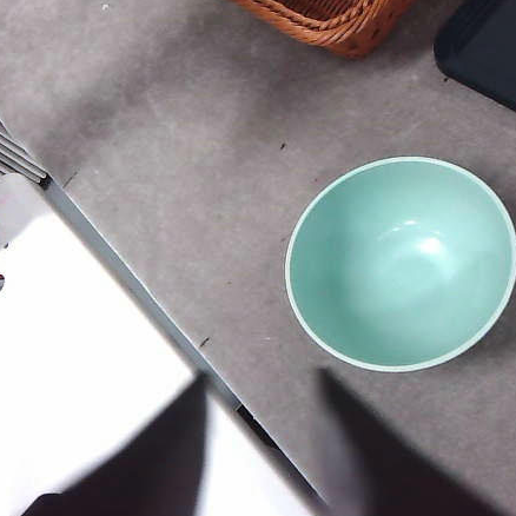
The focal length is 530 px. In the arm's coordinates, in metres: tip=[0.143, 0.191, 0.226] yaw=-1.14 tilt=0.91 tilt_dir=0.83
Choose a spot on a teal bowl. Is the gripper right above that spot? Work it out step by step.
Teal bowl: at (401, 260)
Spot straight below the gripper: (428, 459)
Gap right in the picture: about -0.001 m
Gap up in the picture: about 0.116 m
Picture right, in the arm's axes = (cos(yaw), sin(yaw)) = (cos(-1.14), sin(-1.14)) = (0.418, -0.909)
Picture up, in the arm's axes = (-sin(yaw), cos(yaw)) = (0.909, 0.418)
Move = gap right * picture right + gap up * picture up = -0.001 * (0.418, -0.909) + 0.116 * (0.909, 0.418) = (0.105, 0.049) m
Goal = tip + move = (0.143, 0.191) + (0.105, 0.049) = (0.248, 0.240) m
Length of the move = sqrt(0.105^2 + 0.049^2) = 0.116 m
Lined up (within 0.02 m)? 0.116 >= 0.02, so no
